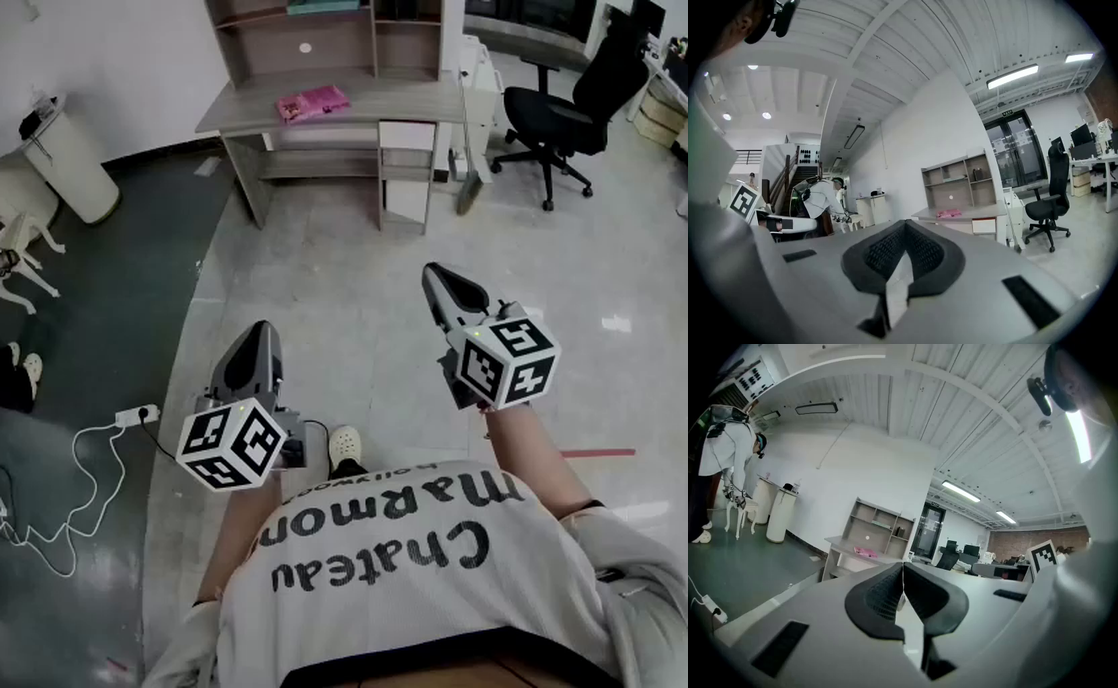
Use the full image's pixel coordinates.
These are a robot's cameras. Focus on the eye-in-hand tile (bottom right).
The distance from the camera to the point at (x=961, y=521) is 4.346 m.
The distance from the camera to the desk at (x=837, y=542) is 1.018 m.
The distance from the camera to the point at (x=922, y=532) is 4.189 m.
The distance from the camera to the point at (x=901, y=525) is 1.496 m.
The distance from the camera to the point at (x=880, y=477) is 1.569 m.
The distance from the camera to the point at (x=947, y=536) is 4.152 m.
